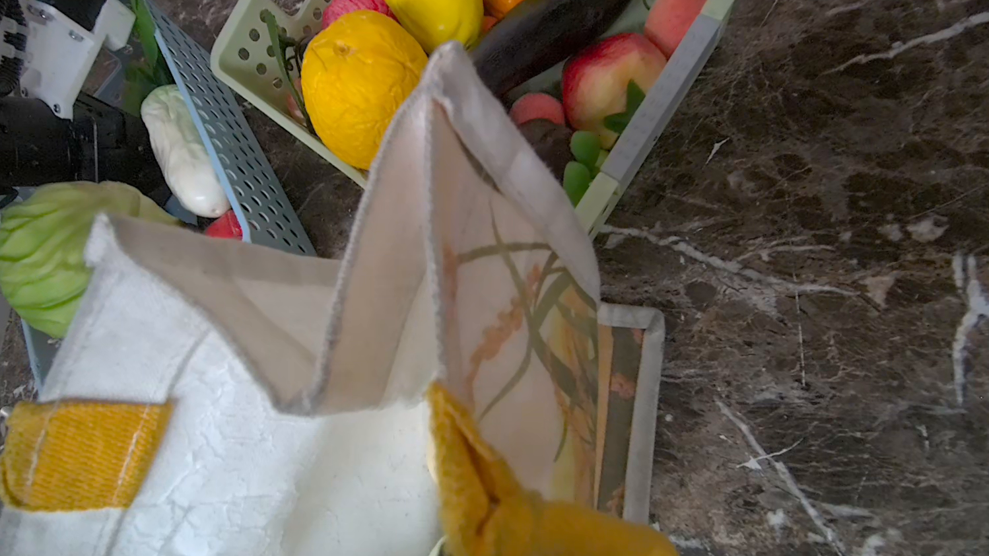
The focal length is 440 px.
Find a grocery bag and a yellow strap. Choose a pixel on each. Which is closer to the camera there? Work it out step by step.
Grocery bag: at (218, 534), depth ≈ 20.4 cm
Yellow strap: at (77, 457), depth ≈ 15.8 cm
Compare the depths: 15.8 < 20.4
Answer: yellow strap
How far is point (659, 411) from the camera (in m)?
0.259
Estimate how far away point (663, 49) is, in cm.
25.6
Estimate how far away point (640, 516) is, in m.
0.254
